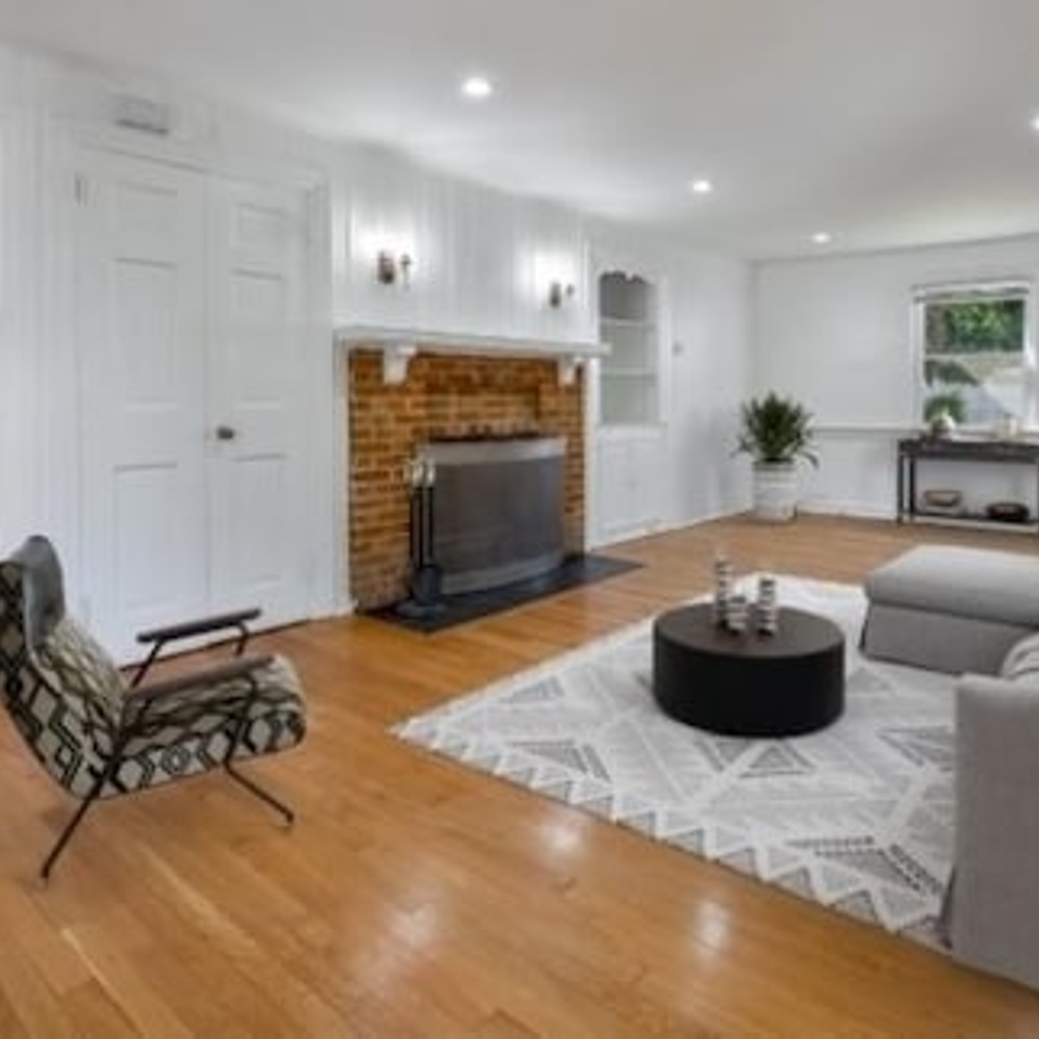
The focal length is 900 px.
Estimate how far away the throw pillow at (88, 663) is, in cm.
240.4
